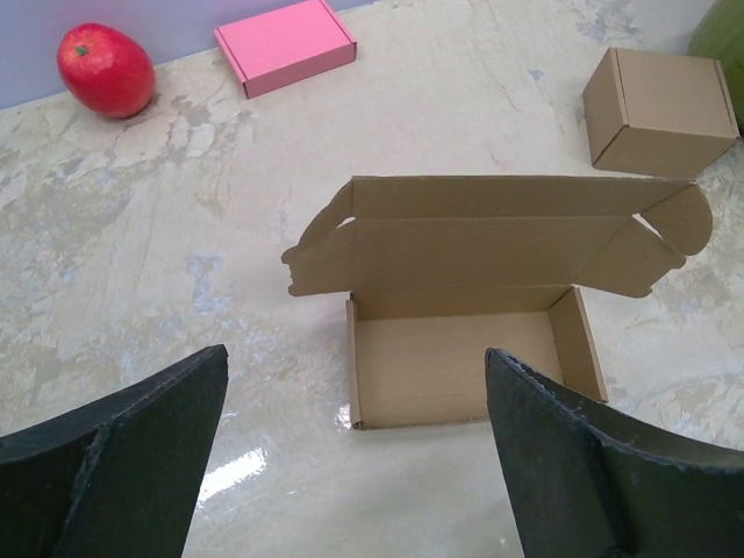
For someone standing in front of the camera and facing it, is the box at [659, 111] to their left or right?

left

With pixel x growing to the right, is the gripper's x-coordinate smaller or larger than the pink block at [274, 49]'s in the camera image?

larger

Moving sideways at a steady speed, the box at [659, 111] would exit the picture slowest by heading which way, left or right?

left

